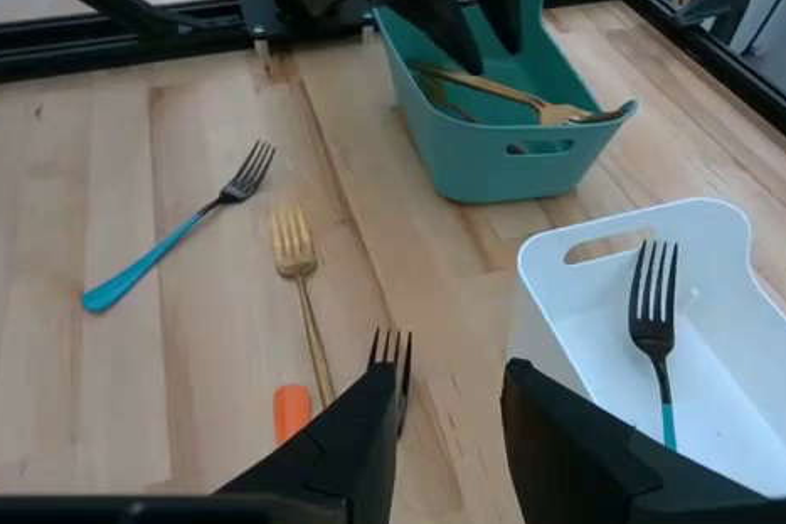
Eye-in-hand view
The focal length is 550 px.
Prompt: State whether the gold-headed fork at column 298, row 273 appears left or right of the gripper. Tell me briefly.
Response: Pretty sure it's left.

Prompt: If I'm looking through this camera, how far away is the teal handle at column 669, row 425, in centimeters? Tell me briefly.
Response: 28.2 cm, roughly.

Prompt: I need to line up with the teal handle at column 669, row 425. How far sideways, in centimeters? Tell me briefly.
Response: Something like 12.7 cm right.

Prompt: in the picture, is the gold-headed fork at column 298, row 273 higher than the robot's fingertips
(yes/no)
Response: Yes.

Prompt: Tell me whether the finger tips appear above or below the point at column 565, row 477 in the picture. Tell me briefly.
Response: The finger tips appear above the point at column 565, row 477 in the picture.

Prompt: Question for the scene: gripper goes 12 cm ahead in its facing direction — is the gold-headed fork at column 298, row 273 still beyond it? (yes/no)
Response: Yes

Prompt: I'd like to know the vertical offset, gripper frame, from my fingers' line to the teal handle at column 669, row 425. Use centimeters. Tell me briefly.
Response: 11.0 cm down in the tool frame.

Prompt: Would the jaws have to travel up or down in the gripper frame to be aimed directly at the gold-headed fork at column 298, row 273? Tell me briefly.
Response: Move down.

